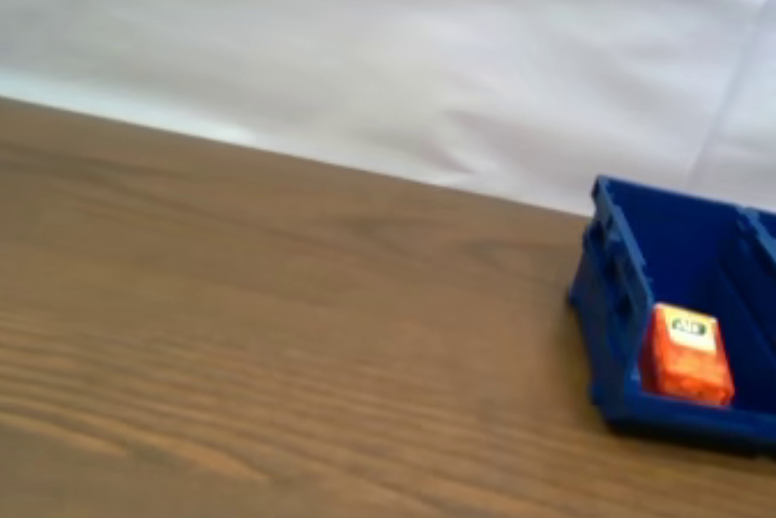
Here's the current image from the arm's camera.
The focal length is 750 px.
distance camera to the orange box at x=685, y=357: 380 mm.
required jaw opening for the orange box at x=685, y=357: 43 mm.
